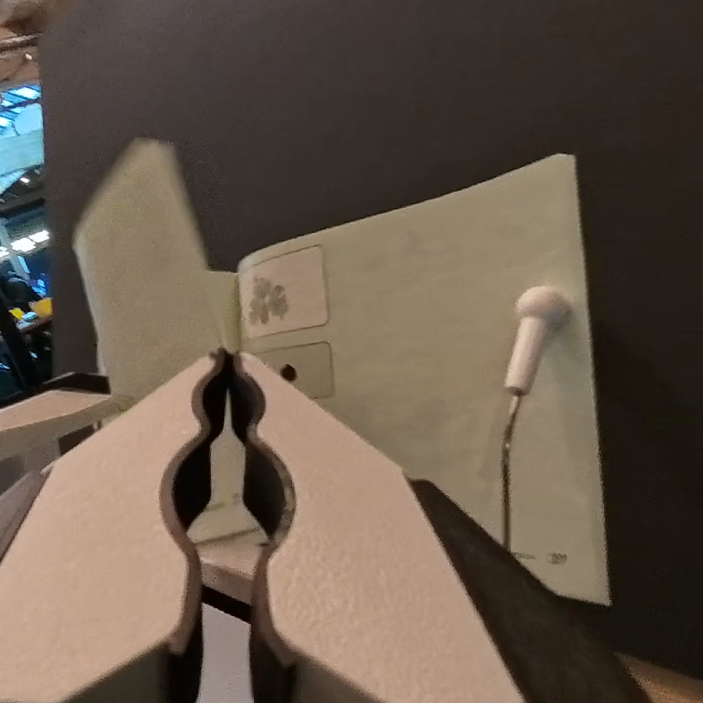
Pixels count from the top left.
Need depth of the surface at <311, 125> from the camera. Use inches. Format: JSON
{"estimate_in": 8.4}
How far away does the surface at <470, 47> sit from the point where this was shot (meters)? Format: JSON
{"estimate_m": 0.173}
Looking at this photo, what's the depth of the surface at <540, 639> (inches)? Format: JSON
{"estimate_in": 2.9}
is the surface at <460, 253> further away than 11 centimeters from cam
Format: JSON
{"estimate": true}
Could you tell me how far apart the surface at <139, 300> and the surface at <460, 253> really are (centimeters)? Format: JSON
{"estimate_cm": 11.0}
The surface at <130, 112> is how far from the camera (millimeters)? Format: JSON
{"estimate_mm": 302}
